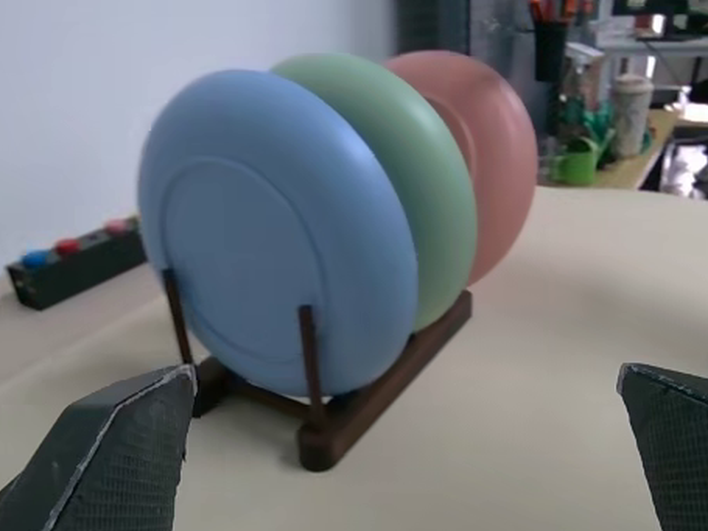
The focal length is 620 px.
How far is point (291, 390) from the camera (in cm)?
35.7
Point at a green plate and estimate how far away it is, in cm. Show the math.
Position in the image: (417, 151)
Edge pixels: (335, 54), (464, 287)
Span in the image = √((464 − 335)² + (287 − 54)²) = 266 px
Physical span ≈ 15.3 cm
Distance = focal length × physical span / span in the image = 620 × 15.3 / 266 = 35.7 cm
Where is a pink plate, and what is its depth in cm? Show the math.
Position in the image: (486, 119)
Edge pixels: (444, 51), (514, 241)
Span in the image = √((514 − 444)² + (241 − 51)²) = 202 px
Physical span ≈ 14.7 cm
Distance = focal length × physical span / span in the image = 620 × 14.7 / 202 = 45.1 cm
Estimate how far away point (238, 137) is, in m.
0.286
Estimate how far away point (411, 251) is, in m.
0.299
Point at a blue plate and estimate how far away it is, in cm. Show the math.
Position in the image: (273, 214)
Edge pixels: (191, 86), (365, 383)
Span in the image = √((365 − 191)² + (383 − 86)²) = 344 px
Physical span ≈ 17.4 cm
Distance = focal length × physical span / span in the image = 620 × 17.4 / 344 = 31.4 cm
